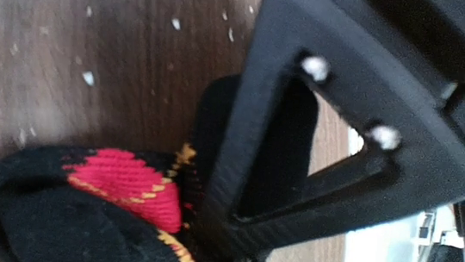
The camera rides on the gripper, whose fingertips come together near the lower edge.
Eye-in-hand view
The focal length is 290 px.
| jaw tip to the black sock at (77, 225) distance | 4.9 centimeters |
